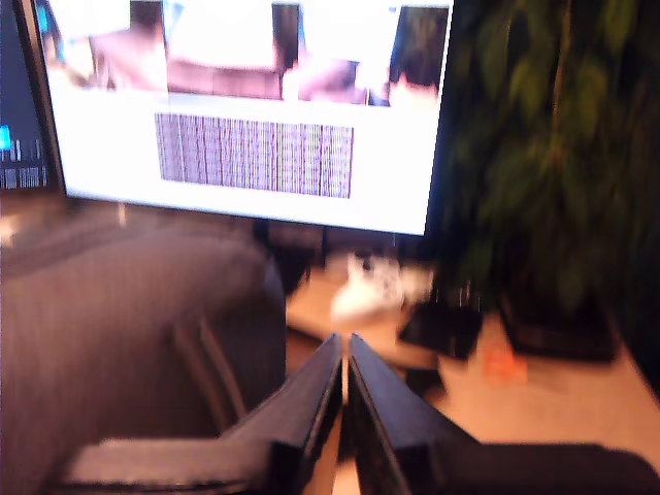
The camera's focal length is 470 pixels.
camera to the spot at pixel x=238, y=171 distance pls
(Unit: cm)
Roughly 63.3 cm from the viewpoint.

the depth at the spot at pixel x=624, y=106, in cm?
That's 53.3 cm.

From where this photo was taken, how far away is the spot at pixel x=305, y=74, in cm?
Roughly 56.9 cm.

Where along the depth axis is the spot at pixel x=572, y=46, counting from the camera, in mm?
Approximately 524 mm.

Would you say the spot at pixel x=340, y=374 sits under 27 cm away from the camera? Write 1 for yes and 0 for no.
1

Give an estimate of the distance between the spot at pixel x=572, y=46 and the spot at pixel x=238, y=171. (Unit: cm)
~42.9 cm

